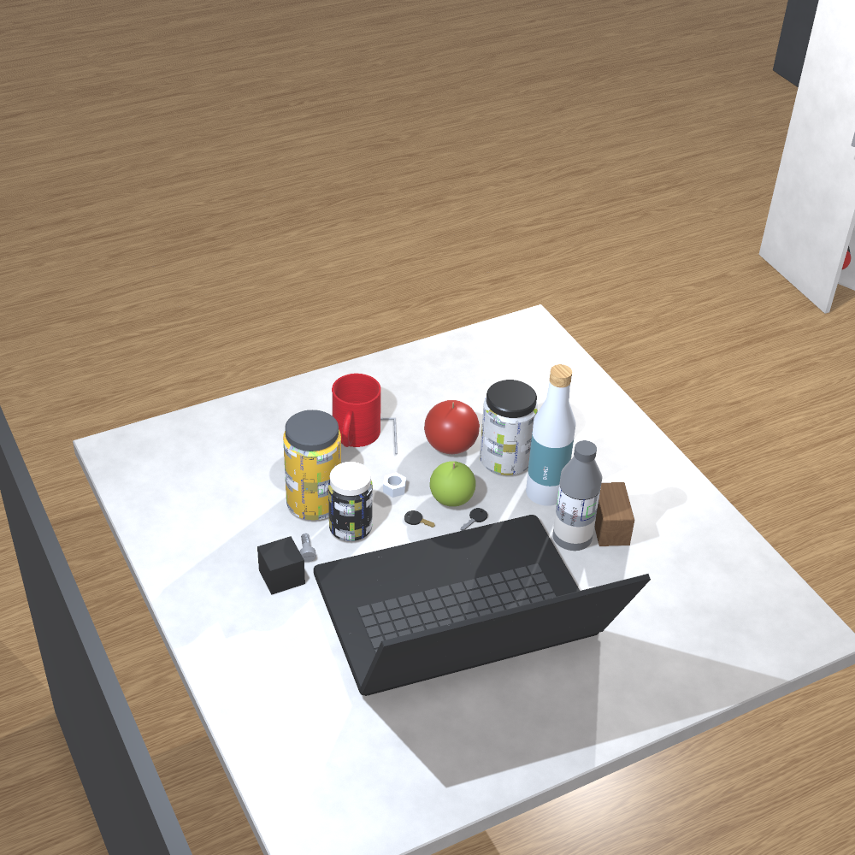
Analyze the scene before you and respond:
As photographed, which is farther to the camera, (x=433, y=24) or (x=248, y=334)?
(x=433, y=24)

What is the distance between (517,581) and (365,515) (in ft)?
0.759

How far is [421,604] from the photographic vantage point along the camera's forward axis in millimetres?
1811

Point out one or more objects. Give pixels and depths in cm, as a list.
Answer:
- jar (350, 501): 185.1 cm
- laptop (457, 592): 183.0 cm

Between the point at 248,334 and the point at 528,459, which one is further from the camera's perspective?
the point at 248,334

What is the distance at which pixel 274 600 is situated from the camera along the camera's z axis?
5.986ft

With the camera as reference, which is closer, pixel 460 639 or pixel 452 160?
pixel 460 639

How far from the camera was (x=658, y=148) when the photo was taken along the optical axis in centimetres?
402.1

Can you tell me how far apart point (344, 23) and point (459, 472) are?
119.38 inches

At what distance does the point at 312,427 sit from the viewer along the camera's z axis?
73.45 inches

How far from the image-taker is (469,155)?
12.973ft

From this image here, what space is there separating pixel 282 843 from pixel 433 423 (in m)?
0.694

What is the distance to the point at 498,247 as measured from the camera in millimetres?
3597

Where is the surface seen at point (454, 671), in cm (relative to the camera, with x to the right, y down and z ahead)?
(3.5, 31.6, 173.9)

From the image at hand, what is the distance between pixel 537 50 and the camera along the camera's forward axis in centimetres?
447.8

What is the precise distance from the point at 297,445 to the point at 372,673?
375mm

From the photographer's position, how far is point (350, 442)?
2033 mm

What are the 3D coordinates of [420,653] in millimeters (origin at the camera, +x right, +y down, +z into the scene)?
(-9, 269, 1597)
